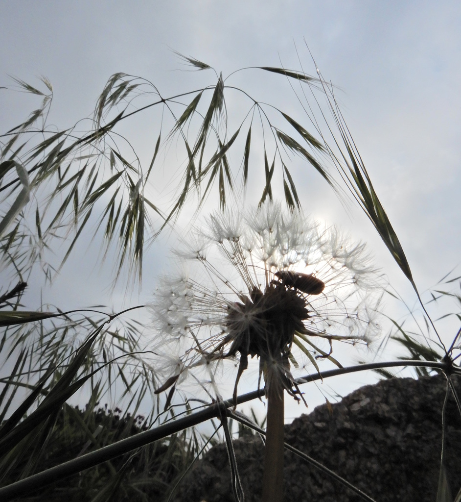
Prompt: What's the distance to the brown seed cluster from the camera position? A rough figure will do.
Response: 5in.

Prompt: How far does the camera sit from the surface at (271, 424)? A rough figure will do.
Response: 5in.

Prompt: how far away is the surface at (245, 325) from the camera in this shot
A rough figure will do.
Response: 5in.

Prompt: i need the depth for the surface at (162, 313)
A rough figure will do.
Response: 5in.

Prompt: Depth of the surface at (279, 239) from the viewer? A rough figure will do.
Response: 5in.

